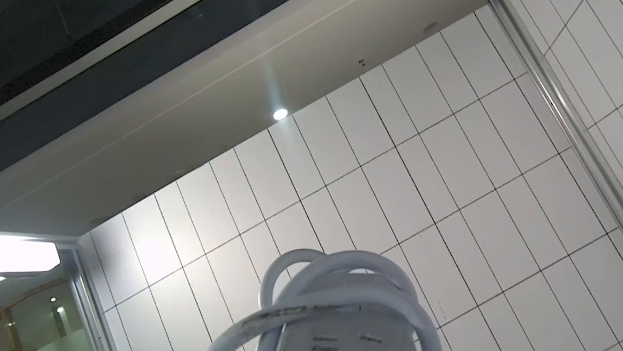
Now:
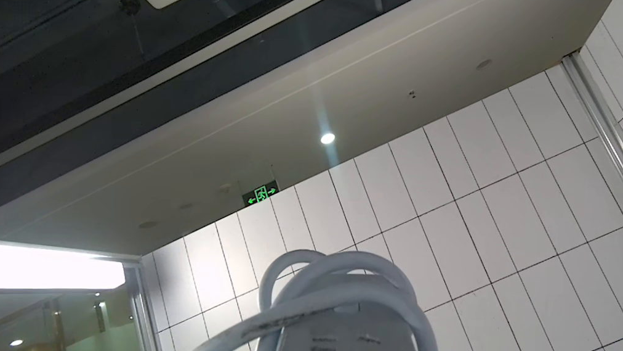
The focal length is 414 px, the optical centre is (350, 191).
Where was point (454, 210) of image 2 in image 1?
[395, 156]
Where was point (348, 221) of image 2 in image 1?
[291, 178]
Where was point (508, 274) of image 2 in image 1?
[450, 213]
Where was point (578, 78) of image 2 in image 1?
[505, 15]
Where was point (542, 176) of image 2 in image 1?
[476, 115]
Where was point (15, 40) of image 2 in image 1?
out of view
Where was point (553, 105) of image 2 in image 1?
[483, 44]
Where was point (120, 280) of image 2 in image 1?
[55, 261]
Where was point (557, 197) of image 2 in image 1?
[492, 134]
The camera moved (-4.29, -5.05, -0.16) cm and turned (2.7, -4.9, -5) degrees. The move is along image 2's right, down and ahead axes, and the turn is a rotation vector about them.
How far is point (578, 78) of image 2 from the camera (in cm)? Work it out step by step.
Match in image 1: (505, 15)
Lens distortion: small, but non-square pixels can throw off triangulation
Estimated depth ≈ 82.1 cm
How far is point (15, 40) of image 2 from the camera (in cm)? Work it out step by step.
Match in image 1: out of view, so can't triangulate
Estimated depth ≈ 205.7 cm
